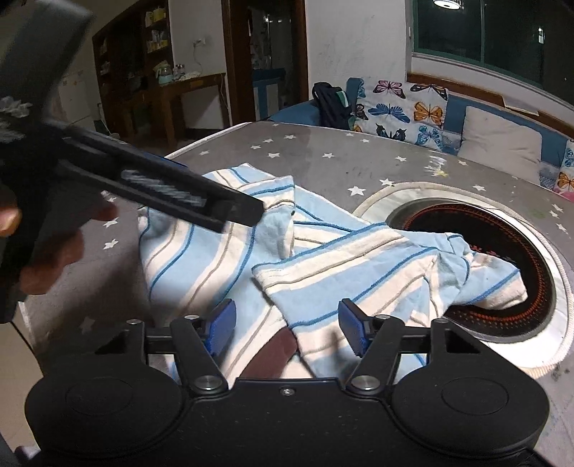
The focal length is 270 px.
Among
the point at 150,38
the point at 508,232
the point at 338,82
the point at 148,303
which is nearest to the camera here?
the point at 148,303

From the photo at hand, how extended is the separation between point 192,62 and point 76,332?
2958mm

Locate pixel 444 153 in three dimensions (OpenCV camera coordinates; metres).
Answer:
(0.343, -0.189, 0.495)

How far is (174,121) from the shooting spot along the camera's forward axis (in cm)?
270.2

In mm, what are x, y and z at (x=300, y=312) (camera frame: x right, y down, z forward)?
(10, 56, 204)

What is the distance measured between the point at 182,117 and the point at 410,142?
8.222 feet

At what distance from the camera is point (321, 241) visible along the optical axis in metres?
0.26

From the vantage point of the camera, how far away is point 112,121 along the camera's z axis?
135.29 inches

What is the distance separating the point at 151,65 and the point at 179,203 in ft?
12.18

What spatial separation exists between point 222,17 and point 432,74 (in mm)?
1960

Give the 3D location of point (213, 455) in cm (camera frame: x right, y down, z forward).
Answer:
(-1.4, 4.1, 3.7)

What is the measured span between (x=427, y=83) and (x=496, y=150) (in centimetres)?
74.3

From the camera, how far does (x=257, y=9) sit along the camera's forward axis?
2.77 meters

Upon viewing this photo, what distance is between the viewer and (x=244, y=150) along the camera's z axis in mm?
525

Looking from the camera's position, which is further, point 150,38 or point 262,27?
point 262,27

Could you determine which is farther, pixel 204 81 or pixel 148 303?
pixel 204 81

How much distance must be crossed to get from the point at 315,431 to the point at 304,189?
1.100ft

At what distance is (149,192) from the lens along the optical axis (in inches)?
4.26

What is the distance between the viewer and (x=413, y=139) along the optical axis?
1.41 meters

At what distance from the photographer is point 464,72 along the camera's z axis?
1.56 m

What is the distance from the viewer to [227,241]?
26.4 cm

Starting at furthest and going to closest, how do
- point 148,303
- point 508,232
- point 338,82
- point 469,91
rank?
point 338,82 > point 469,91 > point 508,232 > point 148,303

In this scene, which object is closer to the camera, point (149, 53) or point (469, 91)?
point (469, 91)
